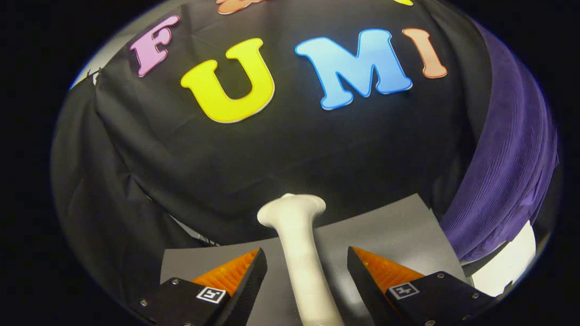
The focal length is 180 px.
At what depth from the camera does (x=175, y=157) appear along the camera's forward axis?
57.6 cm

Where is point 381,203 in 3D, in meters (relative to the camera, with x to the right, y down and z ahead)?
(0.478, 0.234, 0.806)

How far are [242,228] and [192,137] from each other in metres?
0.547

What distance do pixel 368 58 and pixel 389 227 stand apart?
0.605 meters

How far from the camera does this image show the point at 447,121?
1.832 ft

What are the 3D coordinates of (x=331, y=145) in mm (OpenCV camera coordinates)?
(157, -77, 658)

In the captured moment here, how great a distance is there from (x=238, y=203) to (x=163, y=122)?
0.503 m

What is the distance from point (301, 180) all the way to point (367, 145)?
0.320m

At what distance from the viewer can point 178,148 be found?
56.9 centimetres

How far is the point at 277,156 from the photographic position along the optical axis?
2.214 feet

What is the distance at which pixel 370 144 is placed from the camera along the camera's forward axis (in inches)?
25.38

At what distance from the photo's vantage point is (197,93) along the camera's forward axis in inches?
20.32

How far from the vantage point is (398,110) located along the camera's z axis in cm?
56.0

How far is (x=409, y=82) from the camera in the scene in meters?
0.493

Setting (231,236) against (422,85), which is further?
(231,236)

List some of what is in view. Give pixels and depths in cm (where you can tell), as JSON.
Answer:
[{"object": "white garment steamer", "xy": [301, 256], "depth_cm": 15.7}, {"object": "purple garment", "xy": [507, 159]}, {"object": "grey table", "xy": [394, 230], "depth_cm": 18.0}, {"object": "black cloth wall", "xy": [277, 154], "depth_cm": 67.4}]

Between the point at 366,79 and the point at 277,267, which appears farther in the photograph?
the point at 366,79
